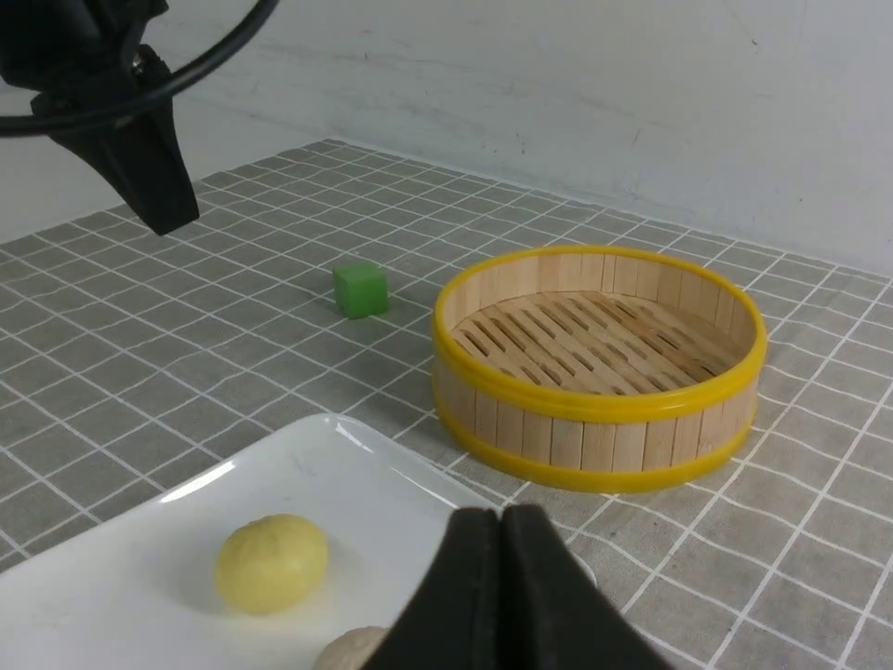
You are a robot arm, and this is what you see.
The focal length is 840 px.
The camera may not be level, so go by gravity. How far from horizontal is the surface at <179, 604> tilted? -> 2°.
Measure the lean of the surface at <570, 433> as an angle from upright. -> 4°.
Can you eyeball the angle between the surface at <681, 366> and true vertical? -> 89°.
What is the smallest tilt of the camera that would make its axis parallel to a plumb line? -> 61°.
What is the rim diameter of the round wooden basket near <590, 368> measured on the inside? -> 21.0cm.
